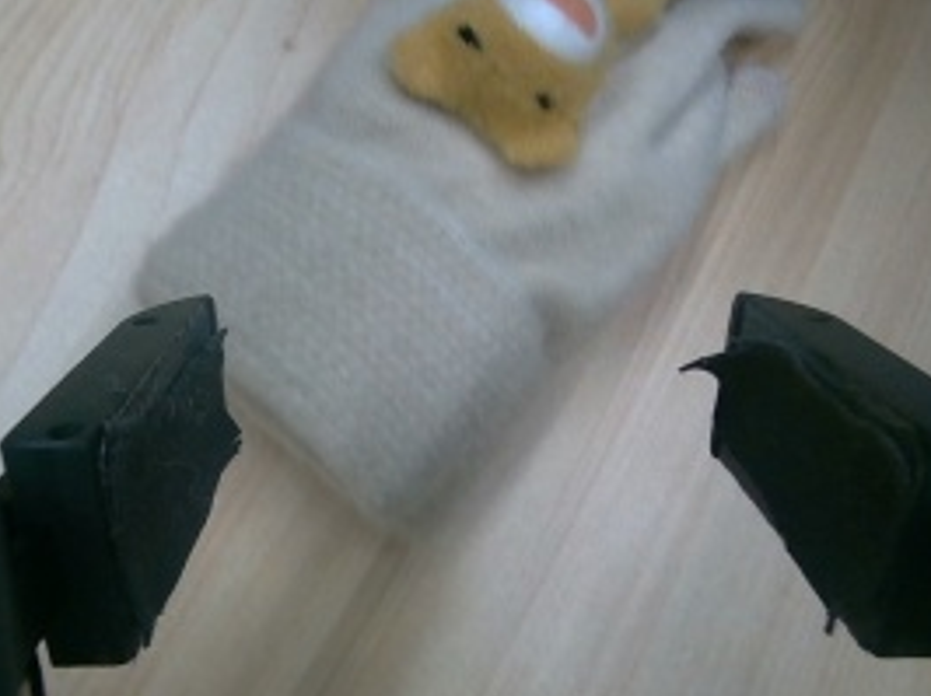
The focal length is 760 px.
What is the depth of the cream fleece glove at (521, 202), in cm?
16.2
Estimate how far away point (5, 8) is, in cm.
19.5
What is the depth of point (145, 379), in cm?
8.3
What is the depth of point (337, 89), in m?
0.154
